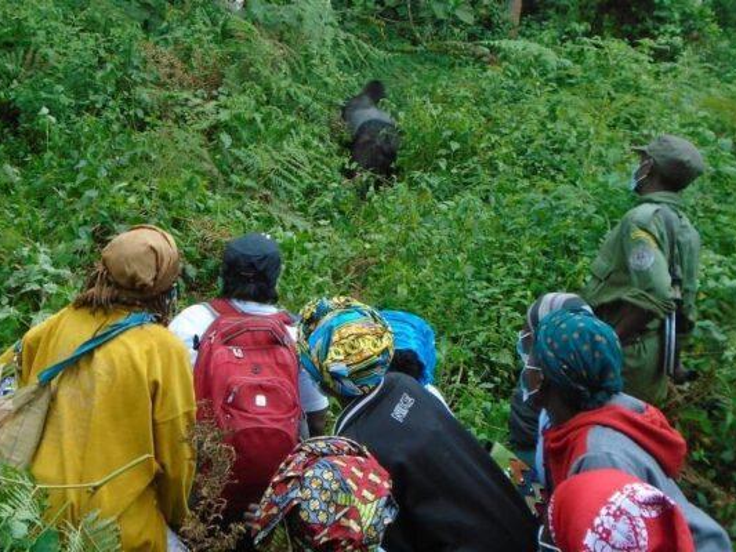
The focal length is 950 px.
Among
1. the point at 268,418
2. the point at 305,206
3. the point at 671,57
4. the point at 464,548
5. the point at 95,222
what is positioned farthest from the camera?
the point at 671,57

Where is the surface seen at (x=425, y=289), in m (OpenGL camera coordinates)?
(0.39, -0.09, -6.41)

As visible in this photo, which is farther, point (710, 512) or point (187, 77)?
point (187, 77)

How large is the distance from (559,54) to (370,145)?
3657 millimetres

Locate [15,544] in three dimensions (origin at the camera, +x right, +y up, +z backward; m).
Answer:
(-0.95, -0.72, -2.56)

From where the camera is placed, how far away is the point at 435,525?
294 cm

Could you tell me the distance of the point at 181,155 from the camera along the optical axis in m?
7.50

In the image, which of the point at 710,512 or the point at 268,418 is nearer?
the point at 268,418

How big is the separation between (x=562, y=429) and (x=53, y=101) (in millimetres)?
5693

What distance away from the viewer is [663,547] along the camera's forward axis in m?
2.44

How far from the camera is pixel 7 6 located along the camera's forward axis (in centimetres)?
821

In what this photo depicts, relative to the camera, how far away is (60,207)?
6.31m

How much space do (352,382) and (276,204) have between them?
483 centimetres

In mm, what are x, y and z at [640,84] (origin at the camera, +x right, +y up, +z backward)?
(2872, 2019, -10090)

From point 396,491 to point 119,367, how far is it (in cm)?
98

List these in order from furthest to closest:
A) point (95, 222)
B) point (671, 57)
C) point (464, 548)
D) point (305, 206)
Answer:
point (671, 57), point (305, 206), point (95, 222), point (464, 548)

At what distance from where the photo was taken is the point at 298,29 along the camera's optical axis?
10.7 meters

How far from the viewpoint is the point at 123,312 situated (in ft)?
10.8

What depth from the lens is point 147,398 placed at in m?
3.11

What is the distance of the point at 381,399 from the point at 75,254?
11.2 feet

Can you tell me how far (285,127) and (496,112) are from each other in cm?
236

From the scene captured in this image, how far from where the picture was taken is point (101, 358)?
311 cm

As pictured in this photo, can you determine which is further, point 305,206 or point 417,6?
point 417,6
